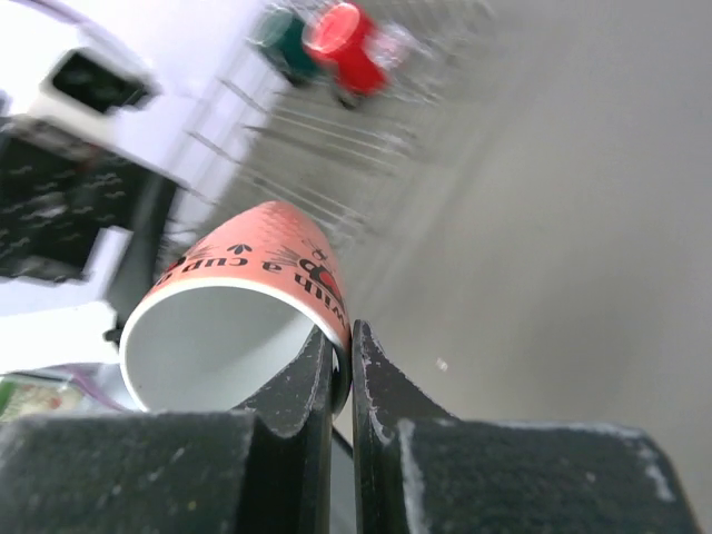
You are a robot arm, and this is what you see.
Between the pink mug seen at column 239, row 323 and the dark green mug seen at column 287, row 39, how far is it? In millimetres, please. Just about 597 millimeters.
Estimate how far the red mug seen at column 347, row 45 lies from the spot at column 681, row 120 in the physical scene. In millimetres, please. Looks like 362 millimeters.
For this image, determine the depth of the pink mug seen at column 239, row 323. In millimetres, please. That's 175 millimeters.
Taking 800 millimeters as the threshold, is the spot at column 414, row 176 beyond it from the camera? No
